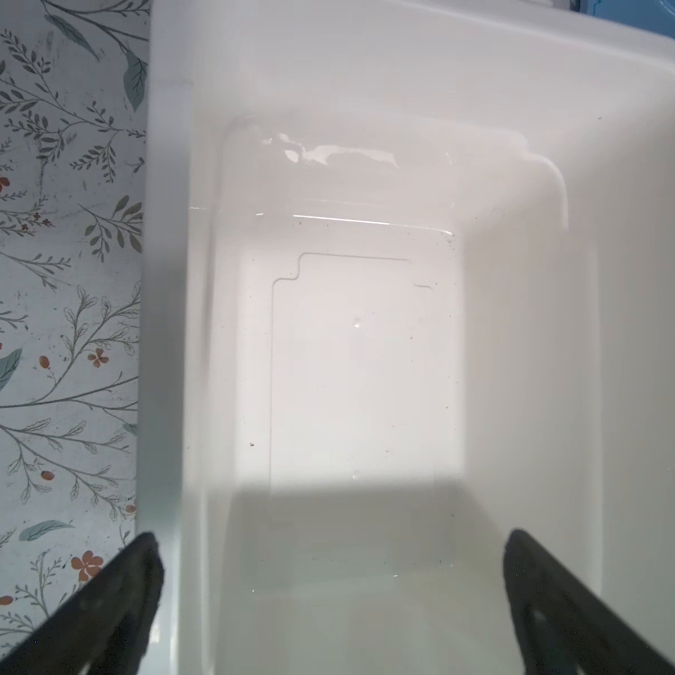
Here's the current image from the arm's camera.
Q: Camera distance of the large white plastic tub at (516, 122)?
A: Approximately 20.0 centimetres
Q: how far is the large white plastic tub at (516, 122) off the gripper centerline, left or right?
A: 10.1 centimetres right
Q: What vertical correction in the tool frame aligns the tool tip with the large white plastic tub at (516, 122)?
A: 9.3 centimetres up
